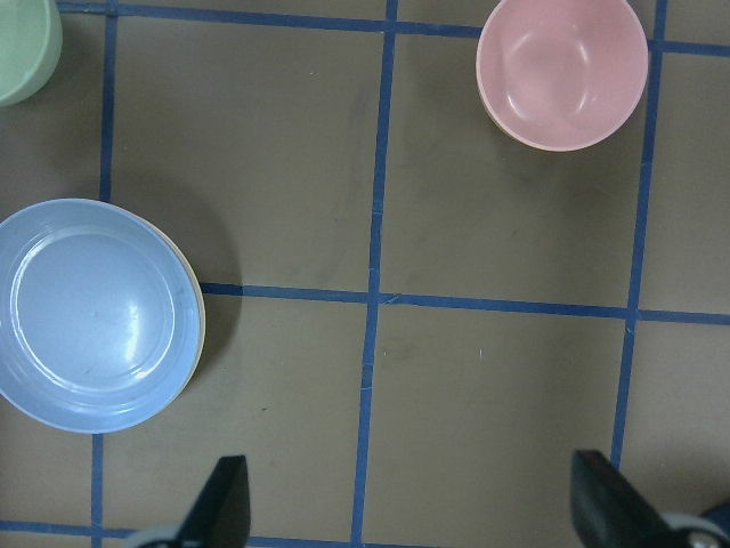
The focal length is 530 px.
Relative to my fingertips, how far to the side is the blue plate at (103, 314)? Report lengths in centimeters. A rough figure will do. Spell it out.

Twenty-five centimetres to the left

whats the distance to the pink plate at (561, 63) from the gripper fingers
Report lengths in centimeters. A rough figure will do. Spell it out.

Forty-two centimetres

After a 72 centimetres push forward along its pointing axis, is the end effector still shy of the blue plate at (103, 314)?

No

